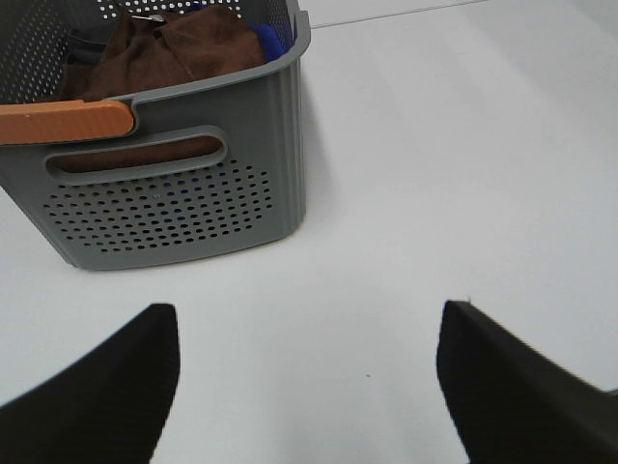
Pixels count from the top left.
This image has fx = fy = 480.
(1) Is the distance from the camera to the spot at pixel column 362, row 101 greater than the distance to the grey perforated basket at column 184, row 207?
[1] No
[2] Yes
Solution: 2
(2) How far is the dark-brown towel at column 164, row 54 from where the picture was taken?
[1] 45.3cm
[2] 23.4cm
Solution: 1
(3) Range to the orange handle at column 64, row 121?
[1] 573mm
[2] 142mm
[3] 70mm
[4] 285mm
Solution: 4
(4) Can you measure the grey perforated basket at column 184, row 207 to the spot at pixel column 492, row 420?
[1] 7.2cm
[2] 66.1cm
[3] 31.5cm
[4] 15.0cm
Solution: 3
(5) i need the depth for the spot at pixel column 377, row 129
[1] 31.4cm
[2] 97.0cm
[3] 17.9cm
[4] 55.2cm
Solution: 4
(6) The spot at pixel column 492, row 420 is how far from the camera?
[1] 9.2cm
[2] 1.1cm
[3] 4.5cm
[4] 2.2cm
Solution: 1
